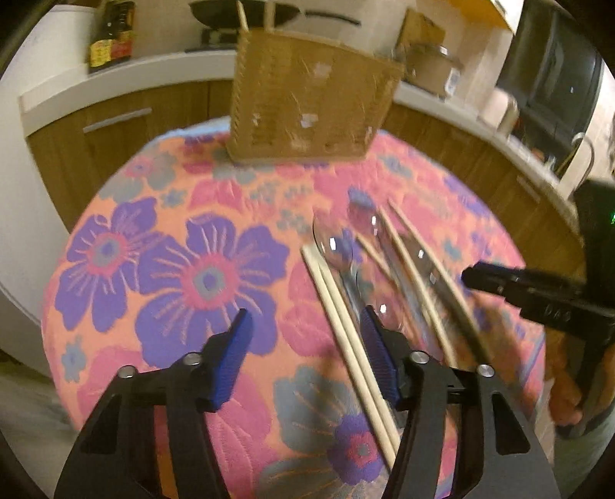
(1) How far does the surface at 378,359 lie from the point of view of this shot?
Solution: Depth: 8.7 centimeters.
(2) How far does the surface at 153,180 lie from the point of view of this shot?
Solution: Depth: 19.1 centimeters.
(3) How far does the surface at 178,339 lie from the point of view of this shot?
Solution: Depth: 11.8 centimeters.
